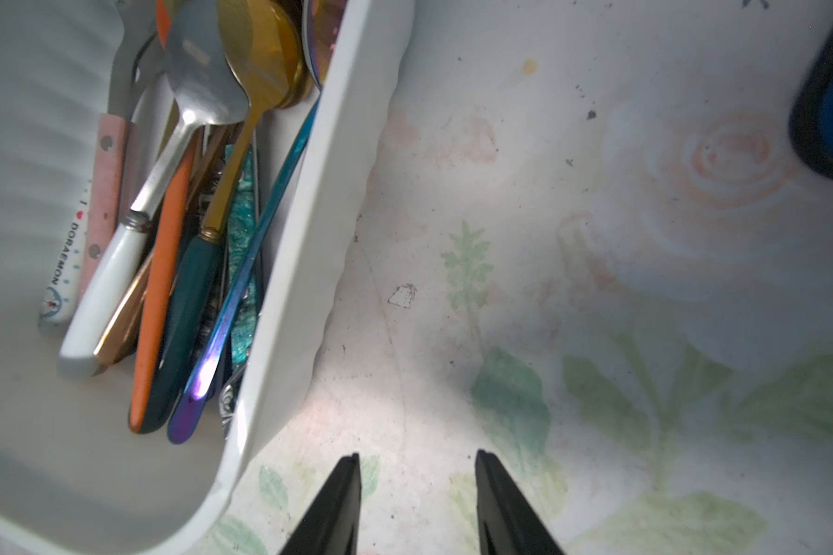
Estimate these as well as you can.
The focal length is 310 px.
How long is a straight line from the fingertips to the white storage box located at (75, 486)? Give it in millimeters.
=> 114mm.
